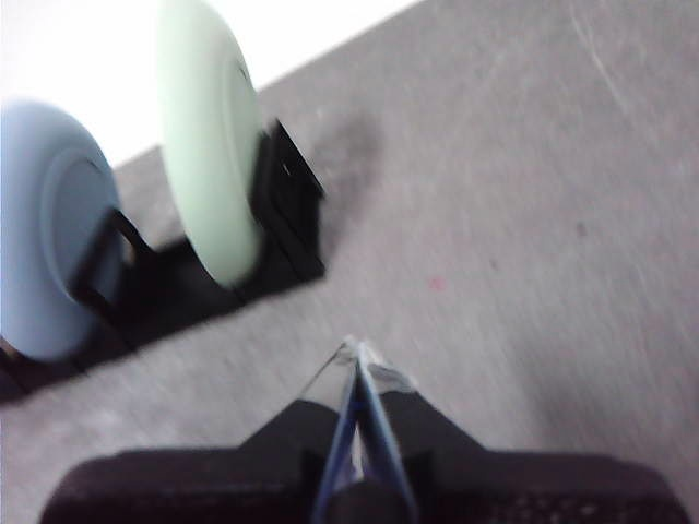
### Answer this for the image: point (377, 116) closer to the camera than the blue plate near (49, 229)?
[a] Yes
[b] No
[b] No

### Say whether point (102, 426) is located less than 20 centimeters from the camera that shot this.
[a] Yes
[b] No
[b] No

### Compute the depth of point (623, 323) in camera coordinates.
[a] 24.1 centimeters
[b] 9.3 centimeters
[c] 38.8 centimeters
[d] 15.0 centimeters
[a] 24.1 centimeters

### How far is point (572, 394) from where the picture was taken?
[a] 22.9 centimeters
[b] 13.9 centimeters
[a] 22.9 centimeters

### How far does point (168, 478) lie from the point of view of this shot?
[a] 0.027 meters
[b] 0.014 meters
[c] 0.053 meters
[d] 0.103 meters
[c] 0.053 meters

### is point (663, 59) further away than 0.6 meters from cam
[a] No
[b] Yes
[a] No

